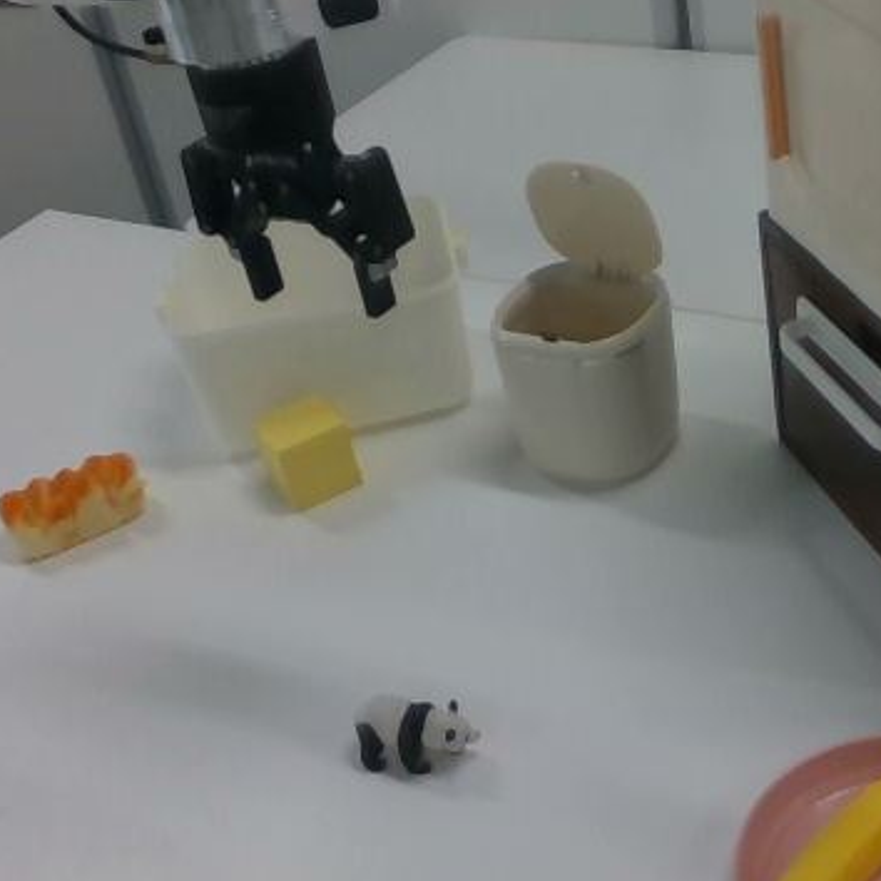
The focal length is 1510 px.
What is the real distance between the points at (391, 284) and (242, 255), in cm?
10.5
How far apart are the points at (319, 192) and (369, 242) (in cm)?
4.1
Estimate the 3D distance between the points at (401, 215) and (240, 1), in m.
0.15
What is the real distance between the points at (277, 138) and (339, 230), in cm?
6.4
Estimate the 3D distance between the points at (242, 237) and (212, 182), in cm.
3.8
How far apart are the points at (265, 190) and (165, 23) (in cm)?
11.6
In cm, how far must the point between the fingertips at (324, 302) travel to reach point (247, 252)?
5.6
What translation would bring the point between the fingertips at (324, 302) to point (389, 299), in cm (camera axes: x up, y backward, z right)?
0.0, 3.5, 4.6
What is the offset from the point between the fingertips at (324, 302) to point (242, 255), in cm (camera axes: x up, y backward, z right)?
2.9, 0.2, -5.0
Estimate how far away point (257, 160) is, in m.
0.88
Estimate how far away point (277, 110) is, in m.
0.84
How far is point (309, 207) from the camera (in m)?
0.87
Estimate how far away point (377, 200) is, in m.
0.86
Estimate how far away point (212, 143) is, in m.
0.86
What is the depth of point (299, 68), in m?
0.84
